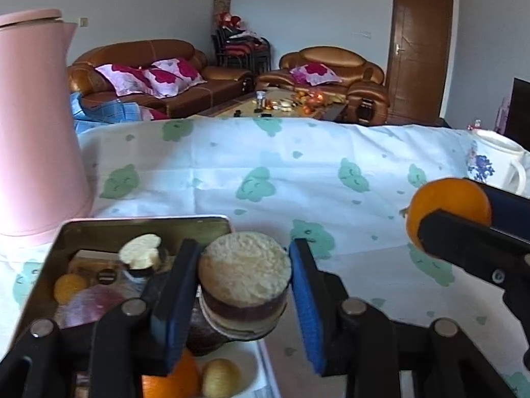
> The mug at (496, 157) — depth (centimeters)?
Around 35.2 centimeters.
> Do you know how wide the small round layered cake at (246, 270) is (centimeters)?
Around 3.0 centimeters.
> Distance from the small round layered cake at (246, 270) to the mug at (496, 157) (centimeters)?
Around 44.8 centimeters.
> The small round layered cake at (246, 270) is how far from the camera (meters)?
Around 0.107 meters.
